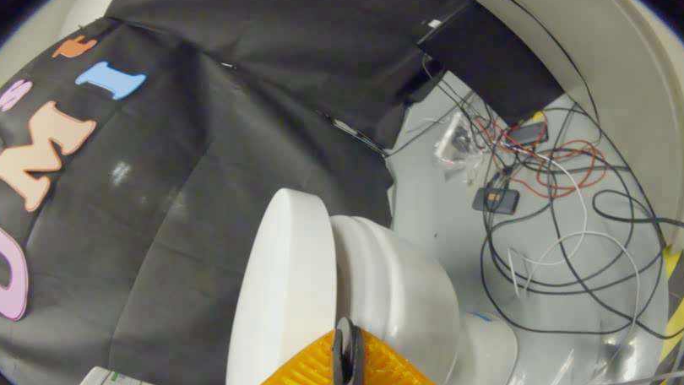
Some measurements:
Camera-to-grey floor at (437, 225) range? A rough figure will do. 0.70 meters
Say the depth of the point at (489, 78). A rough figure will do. 0.50 meters
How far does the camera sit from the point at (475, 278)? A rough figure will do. 0.49 meters
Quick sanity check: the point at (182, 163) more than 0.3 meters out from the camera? yes
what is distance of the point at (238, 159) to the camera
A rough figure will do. 0.84 meters
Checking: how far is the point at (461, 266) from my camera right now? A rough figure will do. 0.55 meters
